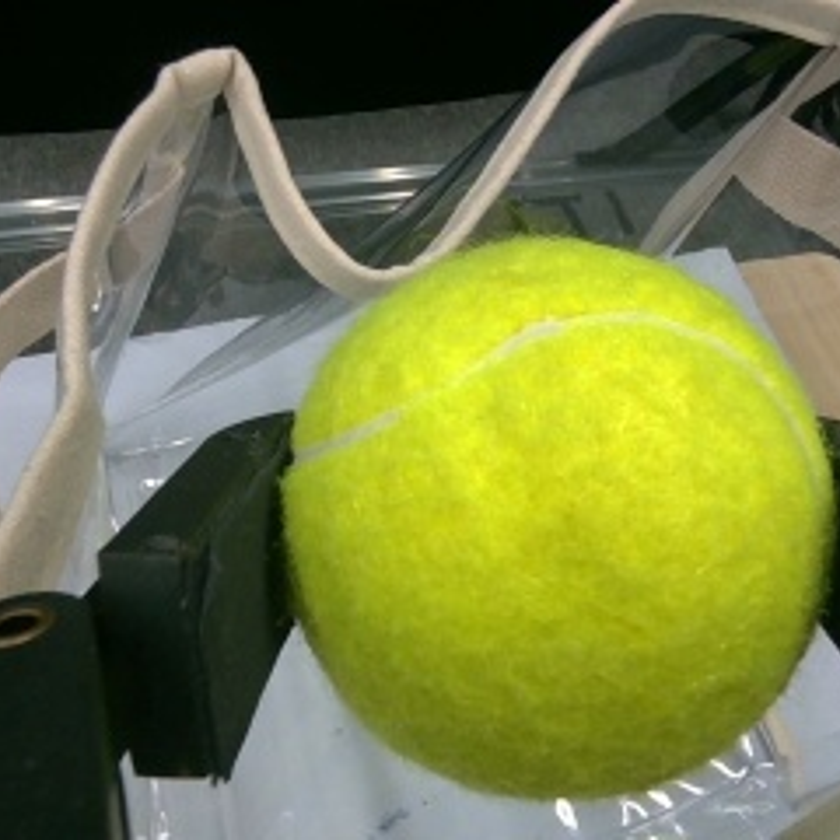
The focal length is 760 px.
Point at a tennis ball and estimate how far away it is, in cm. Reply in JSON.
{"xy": [558, 484], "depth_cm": 7.1}
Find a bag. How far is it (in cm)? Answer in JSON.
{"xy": [743, 138], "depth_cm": 22.8}
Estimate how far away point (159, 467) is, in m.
0.320
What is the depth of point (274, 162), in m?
0.158
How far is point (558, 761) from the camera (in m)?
0.078
